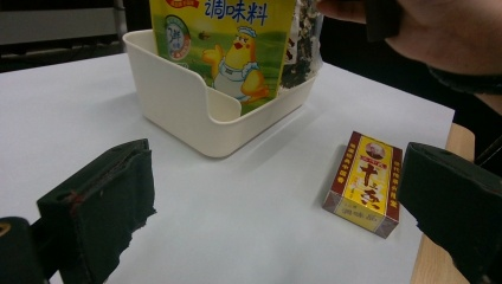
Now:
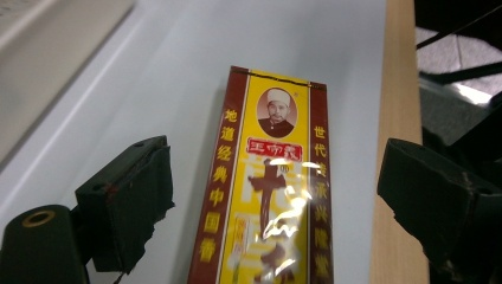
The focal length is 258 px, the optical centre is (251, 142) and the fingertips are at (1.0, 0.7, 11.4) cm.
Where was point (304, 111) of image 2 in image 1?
[389, 155]
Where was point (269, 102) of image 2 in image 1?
[371, 146]
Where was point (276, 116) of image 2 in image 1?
[374, 152]
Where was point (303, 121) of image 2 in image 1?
[388, 157]
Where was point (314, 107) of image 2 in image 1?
[395, 155]
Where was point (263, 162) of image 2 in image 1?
[367, 163]
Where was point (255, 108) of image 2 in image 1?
[364, 147]
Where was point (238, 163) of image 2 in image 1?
[355, 160]
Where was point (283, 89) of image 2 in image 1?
[379, 144]
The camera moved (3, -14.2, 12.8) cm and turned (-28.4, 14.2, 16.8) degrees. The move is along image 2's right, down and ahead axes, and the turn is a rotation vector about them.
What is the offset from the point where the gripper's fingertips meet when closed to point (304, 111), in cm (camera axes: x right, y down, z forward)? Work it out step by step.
Same point in image 1: (389, 155)
Lens distortion: small
Without the rotation = (389, 155) rotated by (28.4, -14.2, -16.8) degrees = (306, -9)
Disparity in y = -9 − 111 = -120 px
Pixels from centre = -9 − 142 = -151 px
Depth = (focal length × move down − pixels from centre × move ahead) / disparity = (258 × (-14.2) − (-151) × 12.8) / (-120) = (-3663.6 − (-1932.8)) / (-120) = -1730.8 / (-120) = 14.4 cm
Right of the camera = (x − centre x) × depth / focal length = (304 − 251) × 14.4 / 258 = 3.0 cm
Down from the camera = (y − centre y) × depth / focal length = (111 − 142) × 14.4 / 258 = -1.7 cm
From the fingertips = (right, down, depth) − fingertips = (3.0, -1.7, 14.4) − (1.0, 0.7, 11.4) = (2.0, -2.4, 3.0) cm
If I closed now, would that point be between the fingertips? no
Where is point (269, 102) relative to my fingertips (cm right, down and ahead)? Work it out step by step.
Same point in image 1: (371, 146)
Lens distortion: small
Without the rotation = (371, 146) rotated by (28.4, -14.2, -16.8) degrees = (288, -16)
Disparity in y = -16 − 102 = -118 px
Pixels from centre = -16 − 142 = -158 px
Depth = (focal length × move down − pixels from centre × move ahead) / disparity = (258 × (-14.2) − (-158) × 12.8) / (-118) = (-3663.6 − (-2022.4)) / (-118) = -1641.2 / (-118) = 13.9 cm
Right of the camera = (x − centre x) × depth / focal length = (269 − 251) × 13.9 / 258 = 1.0 cm
Down from the camera = (y − centre y) × depth / focal length = (102 − 142) × 13.9 / 258 = -2.2 cm
From the fingertips = (right, down, depth) − fingertips = (1.0, -2.2, 13.9) − (1.0, 0.7, 11.4) = (0.0, -2.9, 2.5) cm
If I closed now, would that point be between the fingertips? no
